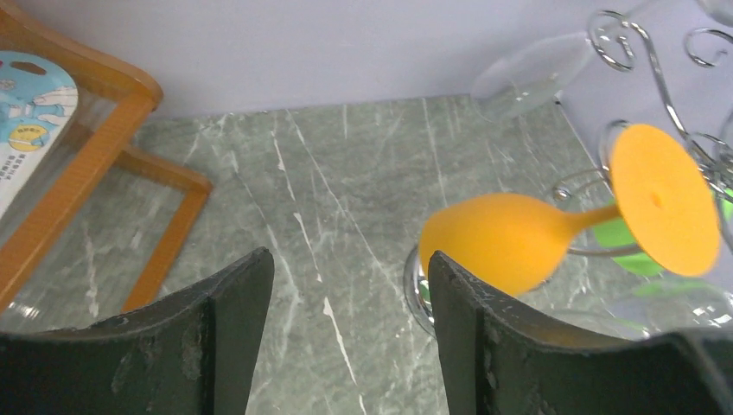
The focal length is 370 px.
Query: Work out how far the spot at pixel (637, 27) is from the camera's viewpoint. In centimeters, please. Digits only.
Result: 65.7
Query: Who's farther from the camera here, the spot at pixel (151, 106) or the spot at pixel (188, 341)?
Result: spot at pixel (151, 106)
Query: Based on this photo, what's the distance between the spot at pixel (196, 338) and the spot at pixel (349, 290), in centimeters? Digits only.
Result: 37.7
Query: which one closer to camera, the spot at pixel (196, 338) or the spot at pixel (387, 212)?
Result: spot at pixel (196, 338)
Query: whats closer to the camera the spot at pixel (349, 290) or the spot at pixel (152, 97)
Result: spot at pixel (152, 97)
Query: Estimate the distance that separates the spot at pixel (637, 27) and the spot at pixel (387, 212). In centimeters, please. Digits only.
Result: 57.8
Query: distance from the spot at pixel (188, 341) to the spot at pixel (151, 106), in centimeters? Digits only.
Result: 28.1
